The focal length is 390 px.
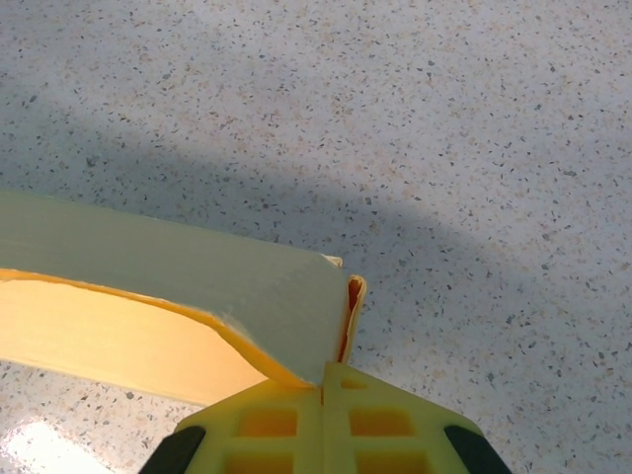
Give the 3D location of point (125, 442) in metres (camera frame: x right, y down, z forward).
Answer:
(-0.094, 0.099, 0.187)

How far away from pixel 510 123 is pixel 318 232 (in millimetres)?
137

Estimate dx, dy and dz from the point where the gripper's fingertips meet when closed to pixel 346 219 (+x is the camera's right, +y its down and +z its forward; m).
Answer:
(0.015, -0.047, 0.126)

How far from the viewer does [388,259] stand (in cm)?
21.2

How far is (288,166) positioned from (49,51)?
0.18 metres

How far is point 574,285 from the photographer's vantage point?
0.678ft

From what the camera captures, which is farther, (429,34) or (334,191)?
(429,34)

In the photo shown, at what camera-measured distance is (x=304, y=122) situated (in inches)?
9.35

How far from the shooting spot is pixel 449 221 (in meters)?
0.22

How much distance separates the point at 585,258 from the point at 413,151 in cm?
11.2

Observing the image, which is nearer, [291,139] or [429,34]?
[291,139]

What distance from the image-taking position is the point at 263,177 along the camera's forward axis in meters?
0.23

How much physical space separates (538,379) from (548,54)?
0.670 ft

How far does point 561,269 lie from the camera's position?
0.21m

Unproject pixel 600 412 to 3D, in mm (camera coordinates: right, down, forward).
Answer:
(140, 84, 189)

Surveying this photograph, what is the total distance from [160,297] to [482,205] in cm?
19.5

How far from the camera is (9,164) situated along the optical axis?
23.2 cm

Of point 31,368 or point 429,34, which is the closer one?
point 31,368

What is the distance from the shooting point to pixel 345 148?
23.2 centimetres

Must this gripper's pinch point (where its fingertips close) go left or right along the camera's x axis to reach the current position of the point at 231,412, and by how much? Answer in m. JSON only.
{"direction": "left", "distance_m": 0.017}

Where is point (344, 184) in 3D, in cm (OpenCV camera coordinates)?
(1.5, -3.3, 22.5)

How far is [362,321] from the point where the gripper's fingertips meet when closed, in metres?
0.11

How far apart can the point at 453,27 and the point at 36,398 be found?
12.98 inches

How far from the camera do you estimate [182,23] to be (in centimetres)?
26.1

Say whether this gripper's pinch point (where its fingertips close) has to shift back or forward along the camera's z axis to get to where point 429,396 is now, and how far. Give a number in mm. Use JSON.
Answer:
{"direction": "forward", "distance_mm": 99}
